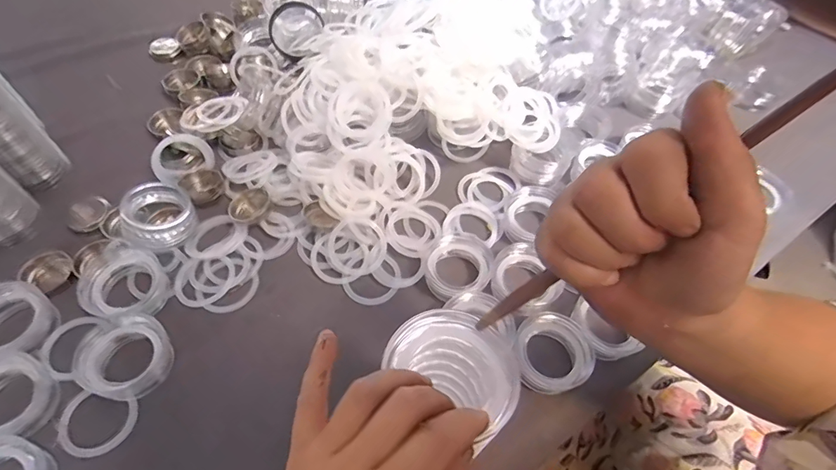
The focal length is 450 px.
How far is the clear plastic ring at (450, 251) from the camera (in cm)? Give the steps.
Edges: (422, 265), (491, 265)
Actual size ≈ 6.9 cm
Size in pixels = 491 - 422 = 69 px
Depth = focal length · actual size / size in pixels = 450 · 6.9 / 69 = 45.0 cm
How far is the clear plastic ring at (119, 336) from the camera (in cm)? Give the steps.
Edges: (73, 356), (174, 356)
Actual size ≈ 8.6 cm
Size in pixels = 174 - 73 = 101 px
Depth = focal length · actual size / size in pixels = 450 · 8.6 / 101 = 38.3 cm
